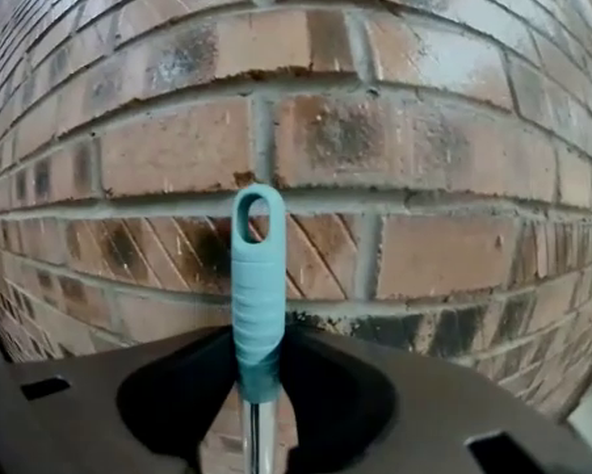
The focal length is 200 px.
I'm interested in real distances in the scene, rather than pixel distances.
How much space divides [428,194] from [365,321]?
82 millimetres

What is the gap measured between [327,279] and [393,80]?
0.371 ft

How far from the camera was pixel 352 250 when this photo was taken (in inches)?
4.33

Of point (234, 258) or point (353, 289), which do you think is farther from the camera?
point (353, 289)

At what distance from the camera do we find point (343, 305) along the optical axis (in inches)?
4.67

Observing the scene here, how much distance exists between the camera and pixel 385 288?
0.114 m

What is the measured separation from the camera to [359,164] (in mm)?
97

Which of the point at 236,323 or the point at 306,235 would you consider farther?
the point at 306,235

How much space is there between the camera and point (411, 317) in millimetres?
118

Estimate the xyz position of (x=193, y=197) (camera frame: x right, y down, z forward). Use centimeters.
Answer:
(-6.1, -2.4, 10.6)

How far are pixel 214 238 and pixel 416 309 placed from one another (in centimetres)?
13.3

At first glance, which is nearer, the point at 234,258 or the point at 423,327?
the point at 234,258

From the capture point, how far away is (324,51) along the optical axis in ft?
0.257

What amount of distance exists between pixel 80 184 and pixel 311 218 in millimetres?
198

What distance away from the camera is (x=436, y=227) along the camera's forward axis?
0.333 feet

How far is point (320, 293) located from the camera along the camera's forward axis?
117 millimetres

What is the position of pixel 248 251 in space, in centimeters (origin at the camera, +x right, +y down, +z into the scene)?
(-2.0, 0.6, 8.1)

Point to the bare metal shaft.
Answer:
(256, 461)
